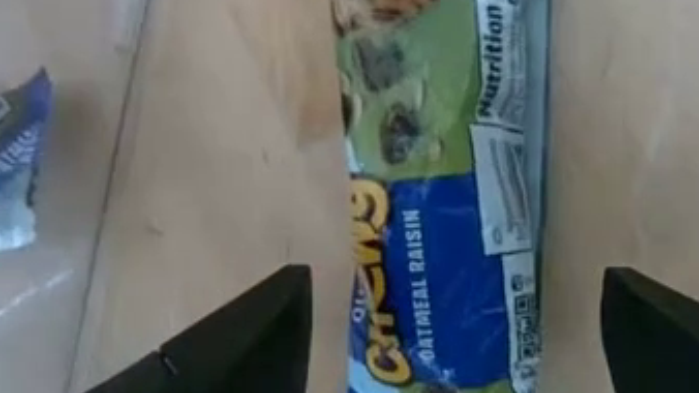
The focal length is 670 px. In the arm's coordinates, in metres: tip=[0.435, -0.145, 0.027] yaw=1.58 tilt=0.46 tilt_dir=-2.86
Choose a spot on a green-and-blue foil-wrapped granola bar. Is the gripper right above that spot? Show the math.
Green-and-blue foil-wrapped granola bar: pixel (441, 154)
Going straight down, the gripper lands at: (458, 294)
Gap right in the picture ≈ -0.002 m
Gap up in the picture ≈ 0.021 m
Picture right, in the arm's axes = (cos(yaw), sin(yaw)) = (cos(1.58), sin(1.58)) = (-0.009, 1.000)
Picture up, in the arm's axes = (-sin(yaw), cos(yaw)) = (-1.000, -0.009)
Move = gap right * picture right + gap up * picture up = -0.002 * (-0.009, 1.000) + 0.021 * (-1.000, -0.009) = (-0.021, -0.002) m
Target = tip + move = (0.435, -0.145) + (-0.021, -0.002) = (0.414, -0.147) m
Length of the move = sqrt((-0.021)^2 + (-0.002)^2) = 0.021 m
Lined up (within 0.02 m)? 0.021 >= 0.02, so no
